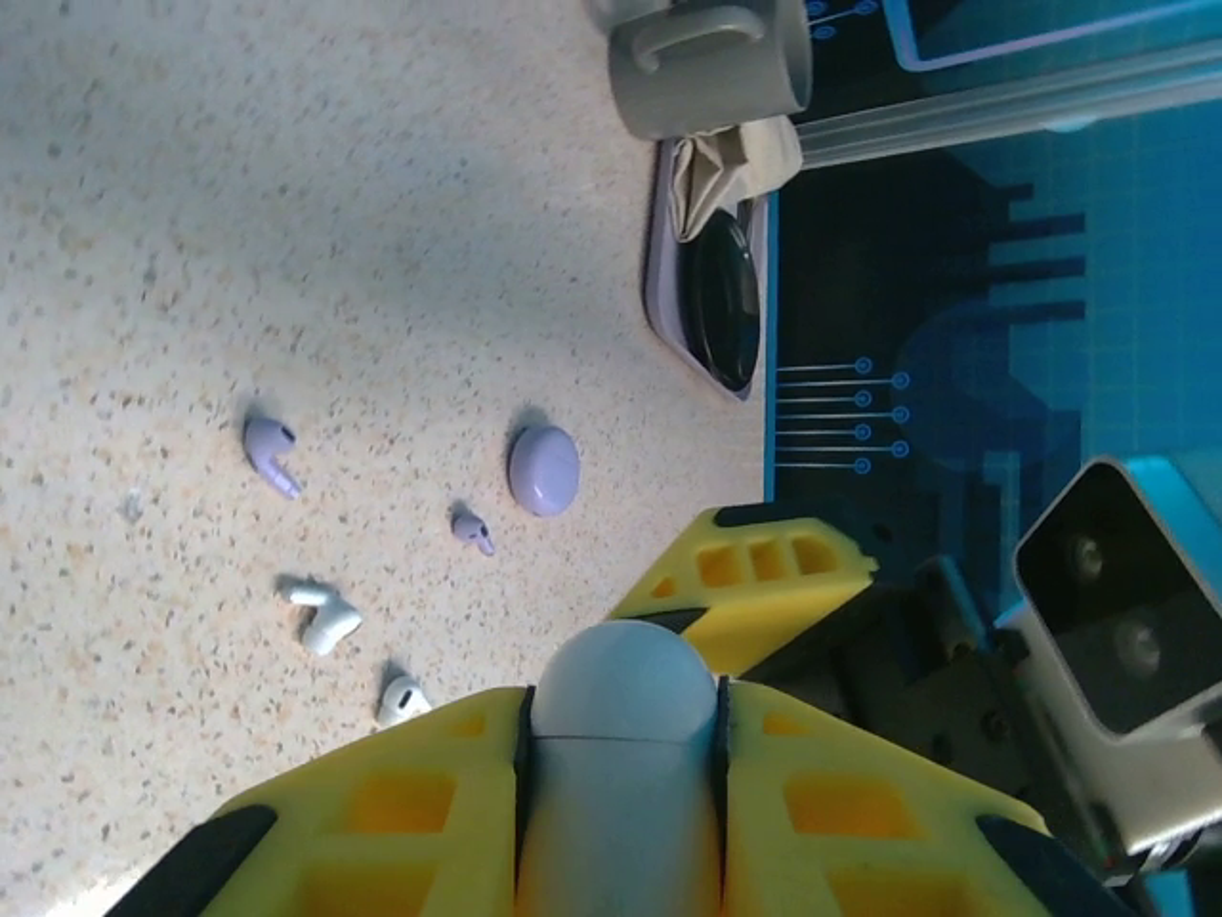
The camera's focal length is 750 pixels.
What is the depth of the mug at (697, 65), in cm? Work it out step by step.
True size ≈ 13.5 cm
Edge pixels: (612, 80), (810, 47)
Apparent size = √((810 − 612)² + (80 − 47)²) = 201 px
Depth = focal length × true size ÷ apparent size = 750 × 13.5 ÷ 201 = 50.4 cm
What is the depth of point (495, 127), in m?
0.380
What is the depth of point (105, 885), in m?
0.216
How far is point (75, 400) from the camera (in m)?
0.209
